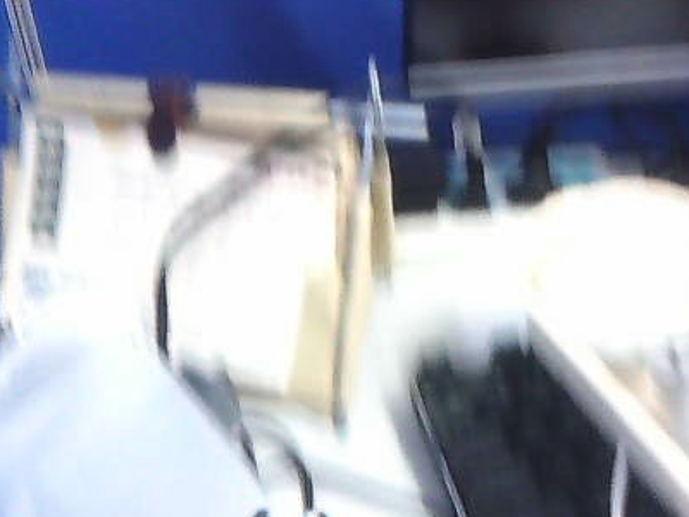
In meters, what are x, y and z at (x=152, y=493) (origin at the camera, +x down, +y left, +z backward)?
(0.088, 0.072, -0.305)

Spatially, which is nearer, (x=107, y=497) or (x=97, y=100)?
(x=107, y=497)

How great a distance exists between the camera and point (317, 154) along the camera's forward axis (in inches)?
14.96

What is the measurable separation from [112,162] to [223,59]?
0.574 ft

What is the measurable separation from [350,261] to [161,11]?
0.815 ft

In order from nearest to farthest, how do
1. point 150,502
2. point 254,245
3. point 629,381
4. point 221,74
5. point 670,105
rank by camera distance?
point 150,502, point 629,381, point 254,245, point 221,74, point 670,105

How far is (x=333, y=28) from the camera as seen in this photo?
54.2 cm

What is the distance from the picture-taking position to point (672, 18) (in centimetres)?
40.7

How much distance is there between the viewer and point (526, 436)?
351 millimetres

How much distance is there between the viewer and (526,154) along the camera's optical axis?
0.511m

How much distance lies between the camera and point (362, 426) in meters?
0.409

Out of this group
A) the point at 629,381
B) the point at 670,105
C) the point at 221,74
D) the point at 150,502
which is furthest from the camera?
the point at 670,105

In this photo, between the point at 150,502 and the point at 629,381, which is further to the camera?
the point at 629,381

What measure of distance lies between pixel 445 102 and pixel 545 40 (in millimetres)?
62

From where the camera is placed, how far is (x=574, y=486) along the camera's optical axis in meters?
0.331

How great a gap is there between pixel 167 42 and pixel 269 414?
27.4cm

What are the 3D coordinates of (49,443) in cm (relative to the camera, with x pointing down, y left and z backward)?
(7.6, 12.2, -33.5)

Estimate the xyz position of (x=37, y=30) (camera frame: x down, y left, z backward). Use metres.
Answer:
(-0.153, 0.205, -0.523)

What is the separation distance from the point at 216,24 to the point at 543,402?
1.101ft

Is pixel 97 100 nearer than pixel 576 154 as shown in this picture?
Yes

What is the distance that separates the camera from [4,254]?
42.3 centimetres

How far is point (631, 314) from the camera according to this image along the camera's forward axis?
1.087 ft

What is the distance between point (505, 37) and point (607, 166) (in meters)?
0.195
